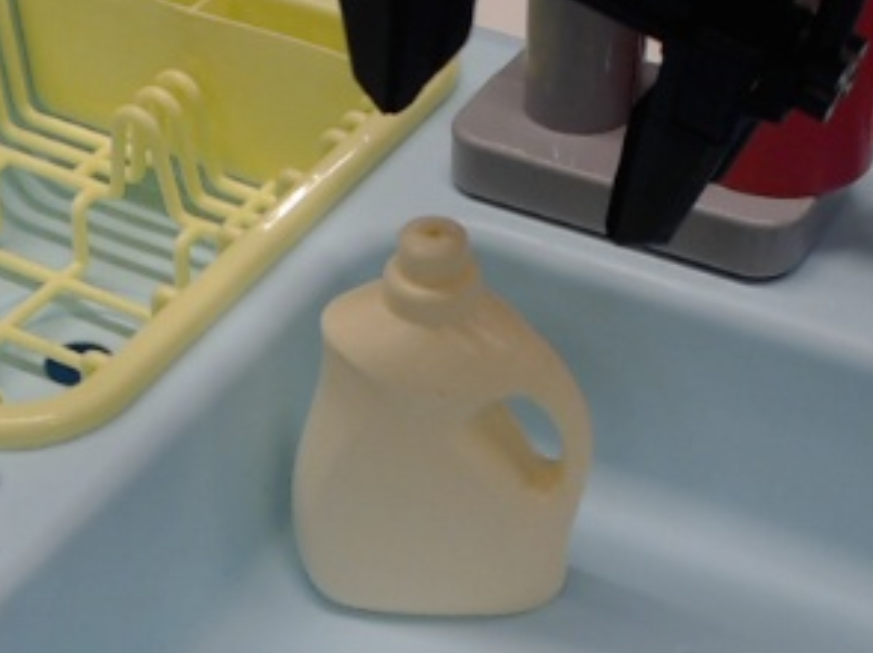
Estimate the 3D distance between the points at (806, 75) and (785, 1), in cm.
1.1
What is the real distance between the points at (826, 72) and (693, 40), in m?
0.021
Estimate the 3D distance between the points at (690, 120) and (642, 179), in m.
0.018
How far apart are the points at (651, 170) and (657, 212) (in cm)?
0.9
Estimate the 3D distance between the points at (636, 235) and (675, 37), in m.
0.041
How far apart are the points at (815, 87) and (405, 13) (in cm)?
8.4
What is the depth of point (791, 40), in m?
0.274
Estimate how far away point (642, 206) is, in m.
0.299
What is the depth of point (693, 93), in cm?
27.4
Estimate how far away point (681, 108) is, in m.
0.277
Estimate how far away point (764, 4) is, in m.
0.267
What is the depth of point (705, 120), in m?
0.276
